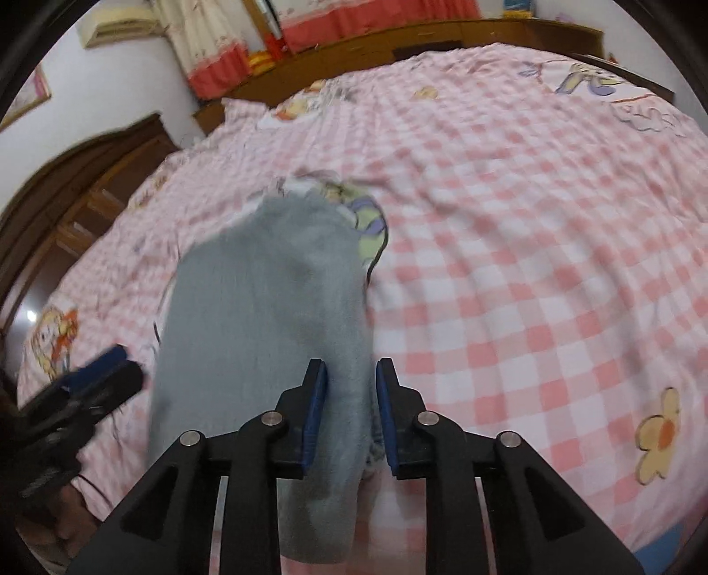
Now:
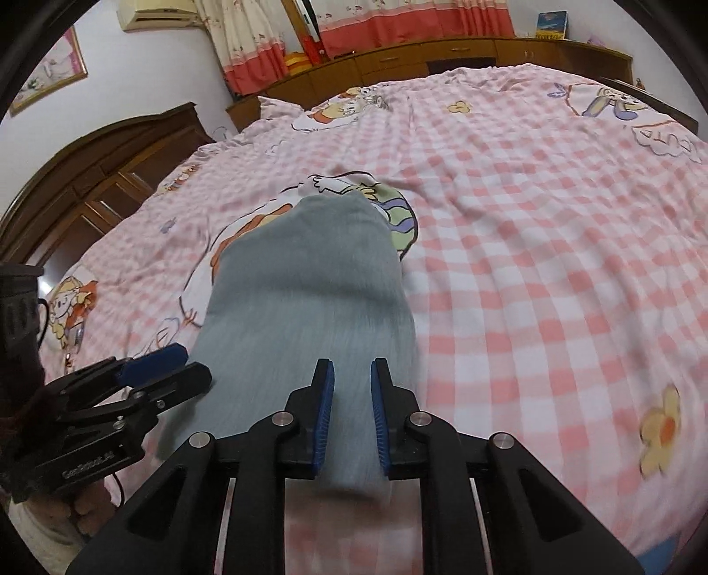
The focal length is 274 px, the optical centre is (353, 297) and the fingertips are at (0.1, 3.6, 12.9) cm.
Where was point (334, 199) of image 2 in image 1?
[296, 200]
